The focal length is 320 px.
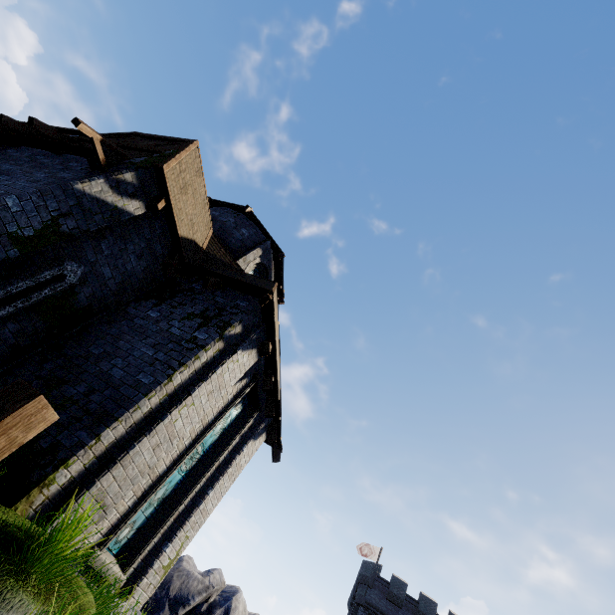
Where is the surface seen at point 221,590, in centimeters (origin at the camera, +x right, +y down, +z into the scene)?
(-275, 891, 985)

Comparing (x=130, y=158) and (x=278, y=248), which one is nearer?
(x=130, y=158)

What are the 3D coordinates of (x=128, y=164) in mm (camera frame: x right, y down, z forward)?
(-4244, -3360, 7496)

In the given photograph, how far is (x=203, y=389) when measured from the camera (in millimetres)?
6968

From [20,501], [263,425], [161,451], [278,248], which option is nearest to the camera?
[20,501]

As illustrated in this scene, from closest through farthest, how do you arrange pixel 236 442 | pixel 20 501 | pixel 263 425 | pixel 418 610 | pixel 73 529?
pixel 73 529 < pixel 20 501 < pixel 236 442 < pixel 263 425 < pixel 418 610

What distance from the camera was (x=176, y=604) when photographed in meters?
8.26

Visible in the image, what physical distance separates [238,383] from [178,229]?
4.40 metres

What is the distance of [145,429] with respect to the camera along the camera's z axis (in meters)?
5.91

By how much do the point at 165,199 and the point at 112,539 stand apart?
736cm

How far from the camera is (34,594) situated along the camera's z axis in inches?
123

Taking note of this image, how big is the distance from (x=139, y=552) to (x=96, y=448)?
11.8ft

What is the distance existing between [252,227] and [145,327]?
8.21 m

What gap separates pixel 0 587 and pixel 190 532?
6411mm

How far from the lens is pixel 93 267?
724 centimetres

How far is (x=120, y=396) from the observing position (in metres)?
5.80

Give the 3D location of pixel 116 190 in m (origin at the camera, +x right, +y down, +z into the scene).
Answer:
(-4.23, -2.57, 7.00)

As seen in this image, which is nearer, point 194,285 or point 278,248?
point 194,285

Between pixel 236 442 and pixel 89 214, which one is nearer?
pixel 89 214

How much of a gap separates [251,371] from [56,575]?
599 centimetres

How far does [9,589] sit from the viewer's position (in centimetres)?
295

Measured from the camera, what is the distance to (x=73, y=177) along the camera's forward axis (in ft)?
21.3

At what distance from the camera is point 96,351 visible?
6.72 m
